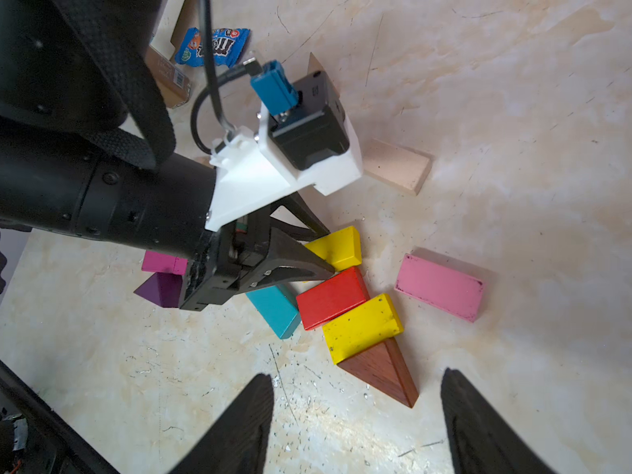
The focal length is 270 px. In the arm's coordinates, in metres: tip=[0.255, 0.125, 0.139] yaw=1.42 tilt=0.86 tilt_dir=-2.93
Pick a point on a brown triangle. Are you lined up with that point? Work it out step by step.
Brown triangle: pixel (377, 366)
Spot straight below the gripper: (420, 356)
Error right in the picture: about -0.026 m
Error up in the picture: about -0.005 m
Picture right, in the arm's axes = (cos(yaw), sin(yaw)) = (cos(1.42), sin(1.42)) = (0.150, 0.989)
Picture up, in the arm's axes = (-sin(yaw), cos(yaw)) = (-0.989, 0.150)
Move = error right * picture right + error up * picture up = -0.026 * (0.150, 0.989) + (-0.005) * (-0.989, 0.150) = (0.001, -0.026) m
New position = tip + move = (0.255, 0.125) + (0.001, -0.026) = (0.256, 0.099) m
Distance to move = sqrt(0.001^2 + (-0.026)^2) = 0.026 m
Lined up (within 0.02 m)? 0.026 >= 0.02, so no
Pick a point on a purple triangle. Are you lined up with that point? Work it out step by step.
Purple triangle: pixel (160, 289)
Spot straight below the gripper: (420, 356)
Error right in the picture: about -0.271 m
Error up in the picture: about 0.054 m
Picture right, in the arm's axes = (cos(yaw), sin(yaw)) = (cos(1.42), sin(1.42)) = (0.150, 0.989)
Picture up, in the arm's axes = (-sin(yaw), cos(yaw)) = (-0.989, 0.150)
Move = error right * picture right + error up * picture up = -0.271 * (0.150, 0.989) + 0.054 * (-0.989, 0.150) = (-0.094, -0.260) m
New position = tip + move = (0.255, 0.125) + (-0.094, -0.260) = (0.161, -0.135) m
Distance to move = sqrt((-0.094)^2 + (-0.260)^2) = 0.276 m
Lined up (within 0.02 m)? 0.276 >= 0.02, so no
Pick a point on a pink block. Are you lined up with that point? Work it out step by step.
Pink block: pixel (444, 287)
Spot straight below the gripper: (420, 356)
Error right in the picture: about 0.023 m
Error up in the picture: about 0.046 m
Picture right, in the arm's axes = (cos(yaw), sin(yaw)) = (cos(1.42), sin(1.42)) = (0.150, 0.989)
Picture up, in the arm's axes = (-sin(yaw), cos(yaw)) = (-0.989, 0.150)
Move = error right * picture right + error up * picture up = 0.023 * (0.150, 0.989) + 0.046 * (-0.989, 0.150) = (-0.042, 0.030) m
New position = tip + move = (0.255, 0.125) + (-0.042, 0.030) = (0.213, 0.155) m
Distance to move = sqrt((-0.042)^2 + 0.030^2) = 0.052 m
Lined up (within 0.02 m)? 0.052 >= 0.02, so no
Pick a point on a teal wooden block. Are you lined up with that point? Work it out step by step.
Teal wooden block: pixel (272, 301)
Spot straight below the gripper: (420, 356)
Error right in the picture: about -0.131 m
Error up in the picture: about 0.041 m
Picture right, in the arm's axes = (cos(yaw), sin(yaw)) = (cos(1.42), sin(1.42)) = (0.150, 0.989)
Picture up, in the arm's axes = (-sin(yaw), cos(yaw)) = (-0.989, 0.150)
Move = error right * picture right + error up * picture up = -0.131 * (0.150, 0.989) + 0.041 * (-0.989, 0.150) = (-0.060, -0.123) m
New position = tip + move = (0.255, 0.125) + (-0.060, -0.123) = (0.195, 0.002) m
Distance to move = sqrt((-0.060)^2 + (-0.123)^2) = 0.137 m
Lined up (within 0.02 m)? 0.137 >= 0.02, so no
